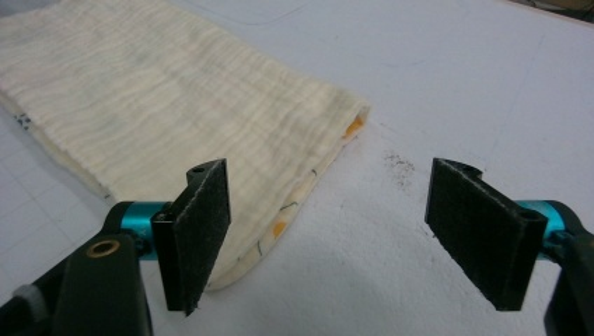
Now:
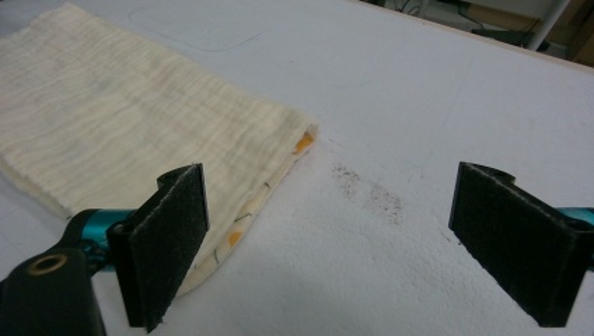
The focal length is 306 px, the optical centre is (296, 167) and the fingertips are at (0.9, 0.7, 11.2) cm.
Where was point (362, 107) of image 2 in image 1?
[416, 88]
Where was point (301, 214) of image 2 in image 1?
[351, 206]
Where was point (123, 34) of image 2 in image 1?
[161, 4]
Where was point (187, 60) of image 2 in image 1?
[226, 33]
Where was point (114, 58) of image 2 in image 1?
[151, 29]
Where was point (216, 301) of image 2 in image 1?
[259, 297]
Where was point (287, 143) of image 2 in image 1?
[338, 126]
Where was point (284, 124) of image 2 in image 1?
[332, 105]
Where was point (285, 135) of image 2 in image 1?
[335, 116]
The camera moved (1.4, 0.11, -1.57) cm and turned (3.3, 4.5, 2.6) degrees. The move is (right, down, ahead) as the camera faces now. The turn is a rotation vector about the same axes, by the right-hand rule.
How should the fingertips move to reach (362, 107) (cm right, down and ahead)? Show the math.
Match in image 1: (416, 88)
Lens distortion: small
Corrected for the turn = (416, 88) rotated by (-3.3, -4.5, -2.6) degrees = (385, 104)
Disparity in x = 385 − 362 = 23 px
Pixels from centre = 385 − 296 = 89 px
Depth = (focal length × move right − pixels from centre × move ahead) / disparity = (306 × 1.4 − 89 × (-1.57)) / 23 = (428.4 − (-139.73)) / 23 = 568.13 / 23 = 24.7 cm
Right of the camera = (x − centre x) × depth / focal length = (362 − 296) × 24.7 / 306 = 5.3 cm
Down from the camera = (y − centre y) × depth / focal length = (107 − 167) × 24.7 / 306 = -4.8 cm
Offset = (right, down, depth) − fingertips = (5.3, -4.8, 24.7) − (0.9, 0.7, 11.2) = (4.4, -5.5, 13.5) cm
If I closed now, would that point be between the fingertips? no
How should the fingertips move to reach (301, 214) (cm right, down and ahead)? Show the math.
Match in image 1: (351, 206)
Lens distortion: small
Corrected for the turn = (351, 206) rotated by (-3.3, -4.5, -2.6) degrees = (329, 222)
Disparity in x = 329 − 301 = 28 px
Pixels from centre = 329 − 296 = 33 px
Depth = (focal length × move right − pixels from centre × move ahead) / disparity = (306 × 1.4 − 33 × (-1.57)) / 28 = (428.4 − (-51.81)) / 28 = 480.21 / 28 = 17.2 cm
Right of the camera = (x − centre x) × depth / focal length = (301 − 296) × 17.2 / 306 = 0.3 cm
Down from the camera = (y − centre y) × depth / focal length = (214 − 167) × 17.2 / 306 = 2.6 cm
Offset = (right, down, depth) − fingertips = (0.3, 2.6, 17.2) − (0.9, 0.7, 11.2) = (-0.6, 1.9, 6.0) cm
If I closed now, would that point be between the fingertips? no
